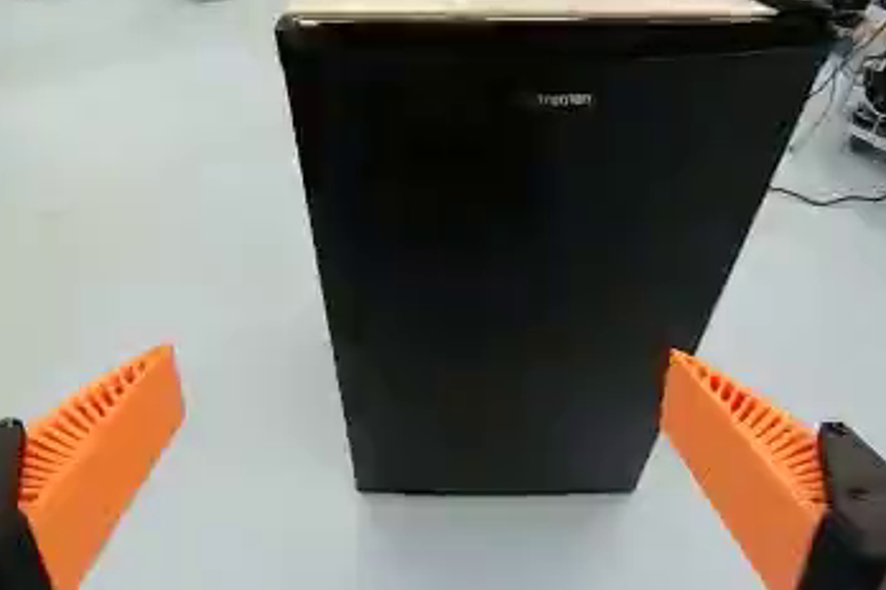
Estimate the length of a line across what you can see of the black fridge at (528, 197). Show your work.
Actual size ~ 45.0 cm
Edge pixels: (305, 200), (761, 195)
Size in pixels = sqrt((761 - 305)**2 + (200 - 195)**2) = 456 px
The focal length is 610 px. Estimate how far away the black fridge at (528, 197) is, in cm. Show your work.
Depth = focal length * actual size / size in pixels = 610 * 45.0 / 456 = 60.2 cm
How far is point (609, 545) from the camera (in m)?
0.922
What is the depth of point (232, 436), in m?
1.059
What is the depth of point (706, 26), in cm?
49.9
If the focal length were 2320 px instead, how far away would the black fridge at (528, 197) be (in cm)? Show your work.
Depth = focal length * actual size / size in pixels = 2320 * 45.0 / 456 = 228.9 cm
